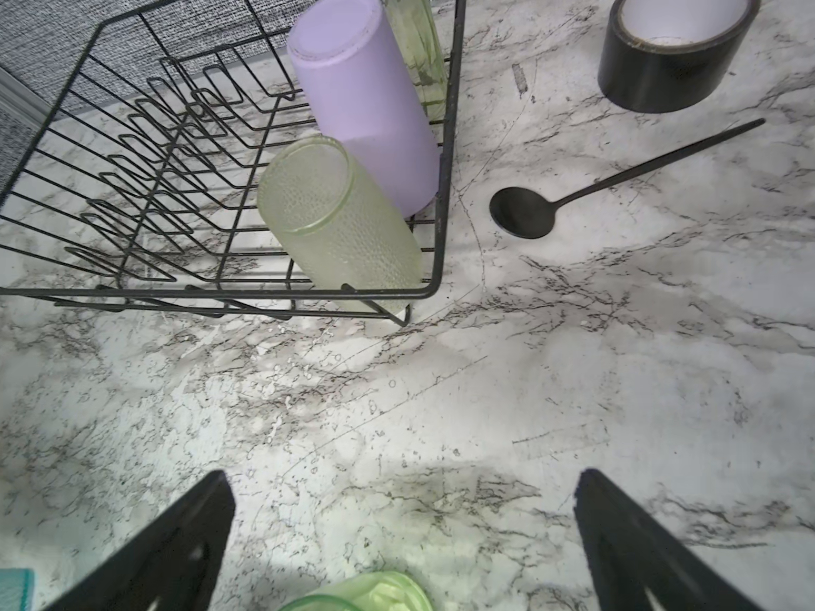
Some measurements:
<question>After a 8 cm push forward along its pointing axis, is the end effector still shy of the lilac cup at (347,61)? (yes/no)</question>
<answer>yes</answer>
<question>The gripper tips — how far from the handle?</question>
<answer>~29.3 cm</answer>
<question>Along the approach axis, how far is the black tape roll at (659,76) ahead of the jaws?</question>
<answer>~24.6 cm</answer>
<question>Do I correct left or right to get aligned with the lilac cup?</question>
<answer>left</answer>
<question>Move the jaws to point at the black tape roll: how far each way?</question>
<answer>right: 19.2 cm, up: 10.7 cm</answer>
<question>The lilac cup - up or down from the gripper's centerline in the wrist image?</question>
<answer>up</answer>
